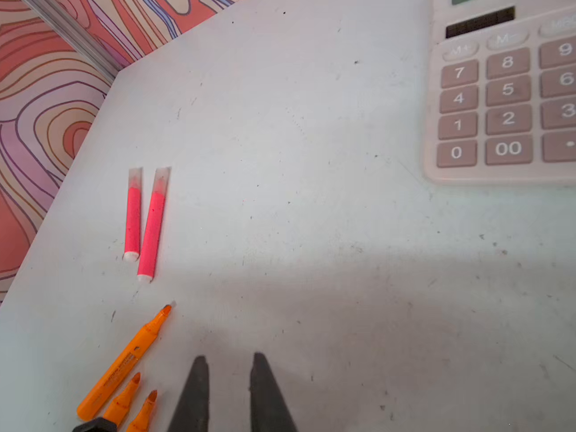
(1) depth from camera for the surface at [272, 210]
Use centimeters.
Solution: approximately 25.3 centimeters
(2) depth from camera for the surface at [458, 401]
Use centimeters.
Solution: approximately 16.1 centimeters
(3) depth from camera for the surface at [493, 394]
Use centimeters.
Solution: approximately 15.7 centimeters
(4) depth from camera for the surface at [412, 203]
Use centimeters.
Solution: approximately 20.7 centimeters
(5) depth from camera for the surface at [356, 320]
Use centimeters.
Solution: approximately 19.2 centimeters
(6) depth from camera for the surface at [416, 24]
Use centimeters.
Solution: approximately 26.8 centimeters
